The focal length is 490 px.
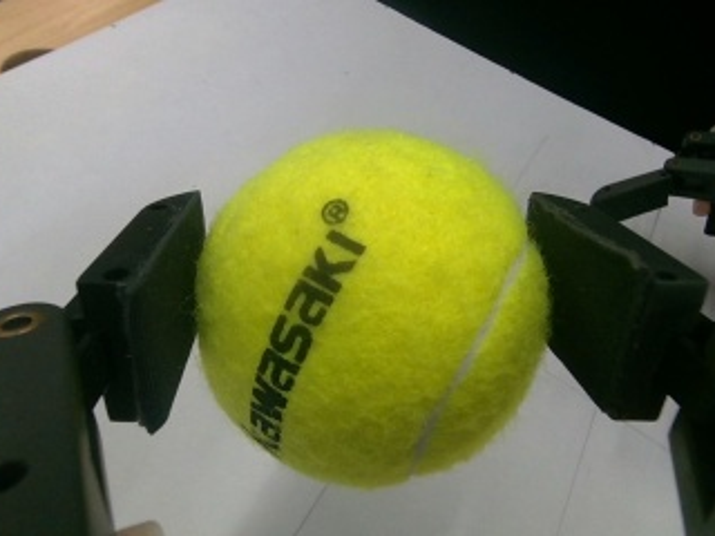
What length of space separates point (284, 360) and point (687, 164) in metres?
0.280

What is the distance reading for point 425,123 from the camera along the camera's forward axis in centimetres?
35.2

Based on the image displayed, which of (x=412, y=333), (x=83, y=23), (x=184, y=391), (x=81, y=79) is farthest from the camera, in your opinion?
(x=83, y=23)

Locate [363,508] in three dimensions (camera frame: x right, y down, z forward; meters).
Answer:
(0.002, 0.099, 0.199)

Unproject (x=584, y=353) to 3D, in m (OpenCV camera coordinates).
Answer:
(0.039, 0.015, 0.086)

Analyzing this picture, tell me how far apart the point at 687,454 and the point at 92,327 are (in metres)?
0.088

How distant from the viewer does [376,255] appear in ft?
0.203

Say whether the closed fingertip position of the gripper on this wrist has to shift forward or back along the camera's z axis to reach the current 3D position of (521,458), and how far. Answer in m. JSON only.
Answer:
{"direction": "forward", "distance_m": 0.119}

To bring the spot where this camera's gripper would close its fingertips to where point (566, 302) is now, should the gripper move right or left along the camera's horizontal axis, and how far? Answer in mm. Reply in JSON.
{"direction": "right", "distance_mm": 39}

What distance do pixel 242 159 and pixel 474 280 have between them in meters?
0.253

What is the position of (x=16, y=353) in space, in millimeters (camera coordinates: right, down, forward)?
(-45, 11, 62)

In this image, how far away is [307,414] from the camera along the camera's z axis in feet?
0.212

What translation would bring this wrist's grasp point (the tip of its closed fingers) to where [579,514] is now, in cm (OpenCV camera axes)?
(9.9, 11.4, 11.1)

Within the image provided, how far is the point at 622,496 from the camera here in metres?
0.228

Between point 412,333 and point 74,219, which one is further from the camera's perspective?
point 74,219

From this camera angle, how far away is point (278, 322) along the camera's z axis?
63 millimetres

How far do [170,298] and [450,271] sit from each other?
4.7 cm

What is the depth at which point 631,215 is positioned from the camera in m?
0.278

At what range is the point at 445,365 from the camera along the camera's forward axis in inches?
2.48

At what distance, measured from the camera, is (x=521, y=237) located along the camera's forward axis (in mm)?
74

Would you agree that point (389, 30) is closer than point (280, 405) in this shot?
No

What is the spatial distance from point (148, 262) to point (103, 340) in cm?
1.3

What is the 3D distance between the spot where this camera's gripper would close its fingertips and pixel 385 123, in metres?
0.254

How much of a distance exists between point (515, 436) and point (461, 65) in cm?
30.2

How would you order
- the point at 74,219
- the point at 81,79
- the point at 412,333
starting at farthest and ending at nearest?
the point at 81,79, the point at 74,219, the point at 412,333

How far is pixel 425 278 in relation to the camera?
0.062m

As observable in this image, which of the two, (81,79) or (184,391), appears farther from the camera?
(81,79)
